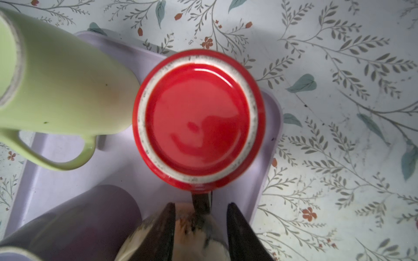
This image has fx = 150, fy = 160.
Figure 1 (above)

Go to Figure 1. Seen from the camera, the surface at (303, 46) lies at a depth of 6 in.
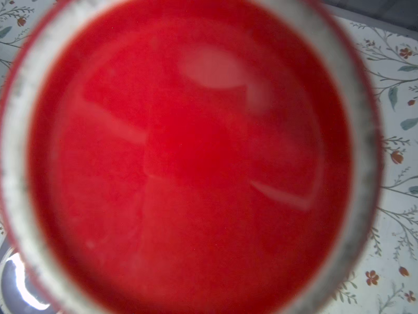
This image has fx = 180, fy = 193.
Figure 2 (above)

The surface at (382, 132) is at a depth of 10 in.
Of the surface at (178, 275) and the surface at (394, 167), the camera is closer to the surface at (178, 275).
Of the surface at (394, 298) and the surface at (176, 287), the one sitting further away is the surface at (394, 298).
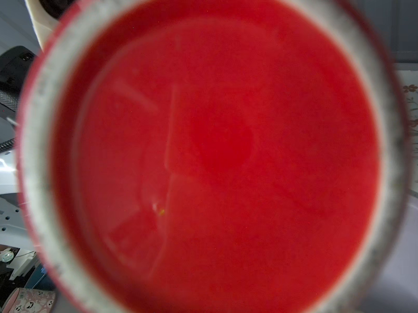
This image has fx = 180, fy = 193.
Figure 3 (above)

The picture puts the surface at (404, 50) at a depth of 13 in.
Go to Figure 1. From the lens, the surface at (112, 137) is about 7 in away.
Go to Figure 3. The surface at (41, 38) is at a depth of 5 in.
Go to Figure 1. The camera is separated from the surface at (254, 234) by 3 in.
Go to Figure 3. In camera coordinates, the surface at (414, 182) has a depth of 10 in.
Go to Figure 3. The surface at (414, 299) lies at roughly 8 in from the camera.
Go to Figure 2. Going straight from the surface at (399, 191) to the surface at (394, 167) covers 1 in.
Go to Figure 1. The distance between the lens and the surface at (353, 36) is 6 in.
